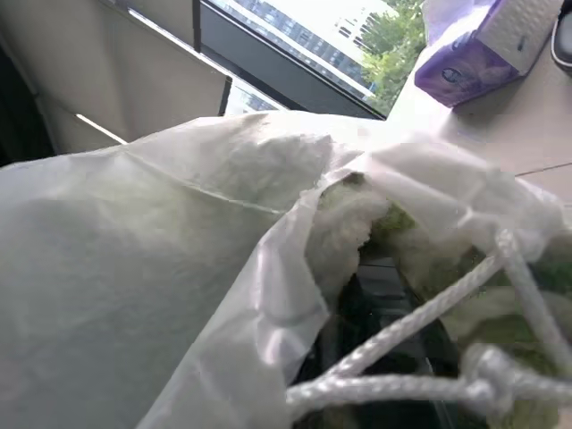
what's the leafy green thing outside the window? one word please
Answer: tree
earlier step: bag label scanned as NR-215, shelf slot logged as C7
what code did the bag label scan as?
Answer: it was NR-215
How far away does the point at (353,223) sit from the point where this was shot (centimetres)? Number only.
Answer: 7.7
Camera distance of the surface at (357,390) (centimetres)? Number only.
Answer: 6.7
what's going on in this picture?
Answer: an open, see-through drawstring bag with some fluffy greenish stuff and something dark inside sits near a window, with a box off to the upper right.
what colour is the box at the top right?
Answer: it's purple and white.
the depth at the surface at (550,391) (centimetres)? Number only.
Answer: 7.4
